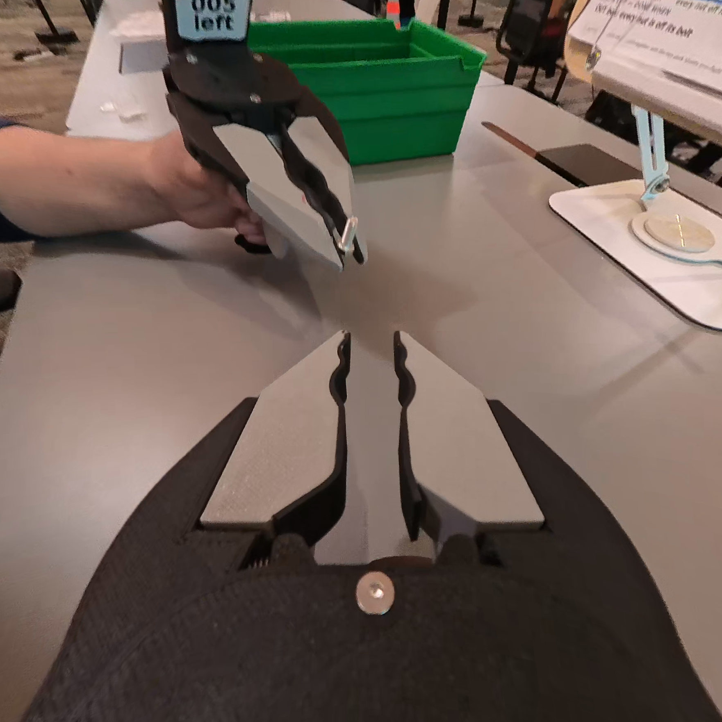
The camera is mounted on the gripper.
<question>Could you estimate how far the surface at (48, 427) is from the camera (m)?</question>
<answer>around 0.209m</answer>
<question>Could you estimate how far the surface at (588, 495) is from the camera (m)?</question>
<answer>around 0.066m</answer>
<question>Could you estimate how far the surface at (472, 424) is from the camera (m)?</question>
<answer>around 0.085m</answer>
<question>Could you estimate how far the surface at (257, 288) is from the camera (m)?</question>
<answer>around 0.286m</answer>
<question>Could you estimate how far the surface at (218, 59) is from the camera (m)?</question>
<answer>around 0.204m</answer>
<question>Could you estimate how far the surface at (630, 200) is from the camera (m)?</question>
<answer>around 0.374m</answer>
